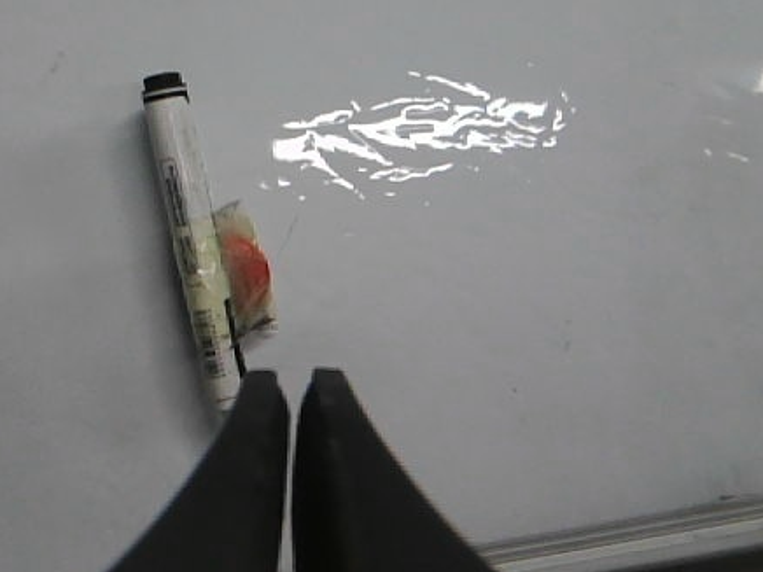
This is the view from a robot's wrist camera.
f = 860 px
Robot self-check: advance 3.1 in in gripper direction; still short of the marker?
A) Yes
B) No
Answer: A
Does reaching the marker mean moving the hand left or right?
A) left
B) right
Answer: A
